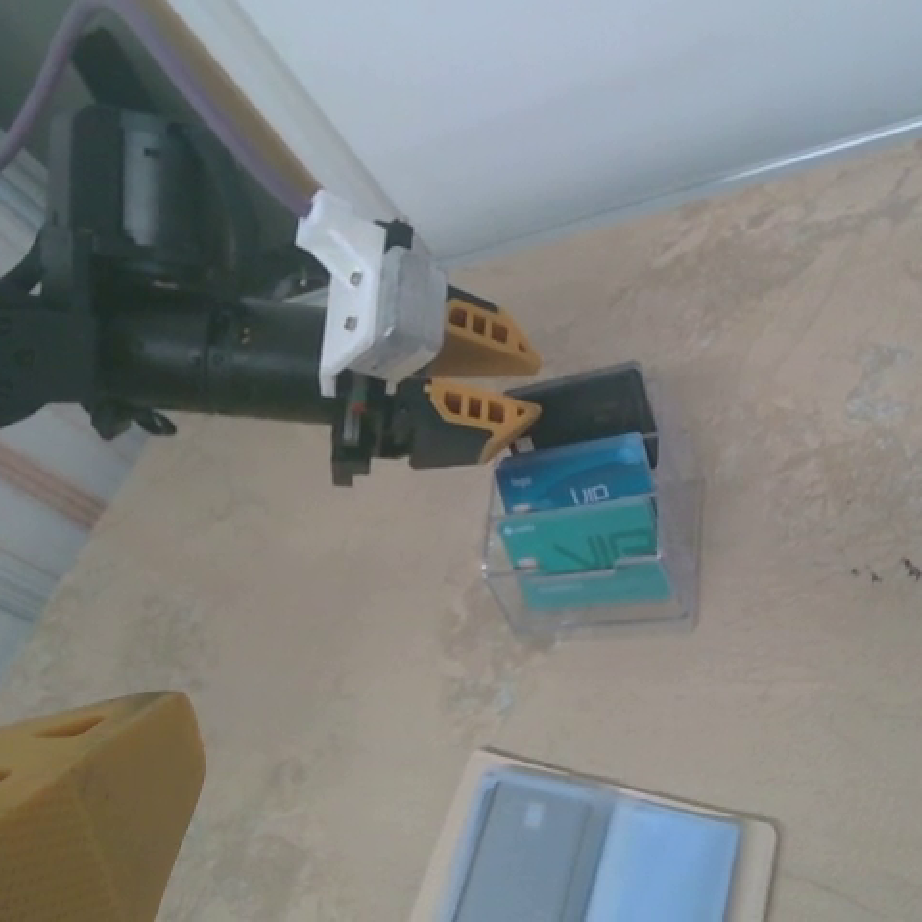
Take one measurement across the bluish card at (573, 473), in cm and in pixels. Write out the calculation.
Real span ≈ 3.2 cm
Edge pixels: (568, 447), (580, 505)
Span in the image = √((580 − 568)² + (505 − 447)²) = 59 px
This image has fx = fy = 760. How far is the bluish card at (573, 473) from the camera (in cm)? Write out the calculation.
Depth = focal length × real span ÷ span in the image = 760 × 3.2 ÷ 59 = 41.2 cm
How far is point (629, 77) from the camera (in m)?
0.626
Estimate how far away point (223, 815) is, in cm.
45.1
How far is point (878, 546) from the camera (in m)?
0.360
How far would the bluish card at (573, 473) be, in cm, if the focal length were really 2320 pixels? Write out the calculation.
Depth = focal length × real span ÷ span in the image = 2320 × 3.2 ÷ 59 = 125.8 cm
